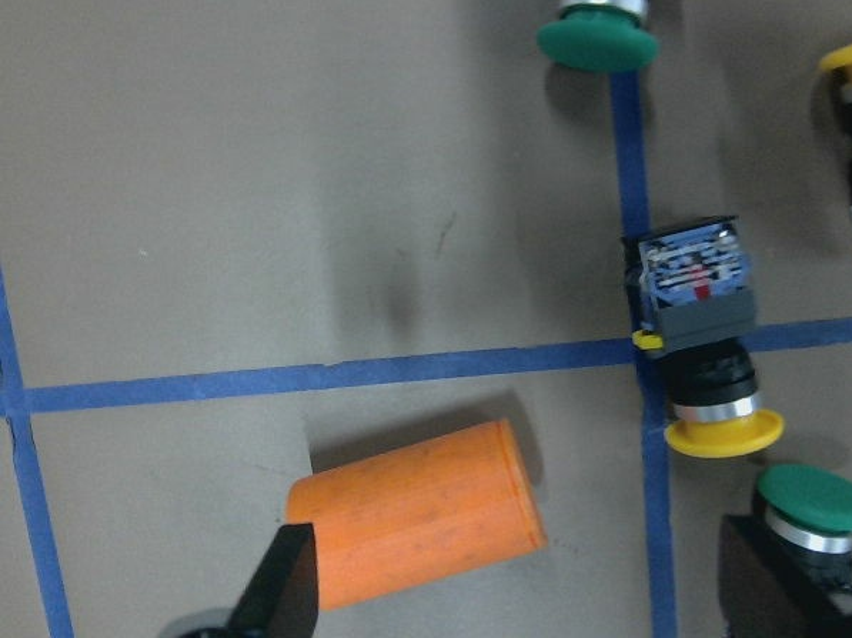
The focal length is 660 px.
Q1. Scanning the image column by column from left to right, which do you reach first, the green-capped button at (x=817, y=498) or the orange cylinder at (x=430, y=510)?
A1. the orange cylinder

Q2. Were the green-capped button at (x=817, y=498) exchanged with an item placed at the very middle of the picture, in which direction, left or right, would the green-capped button at (x=817, y=498) be carried?
A2. left

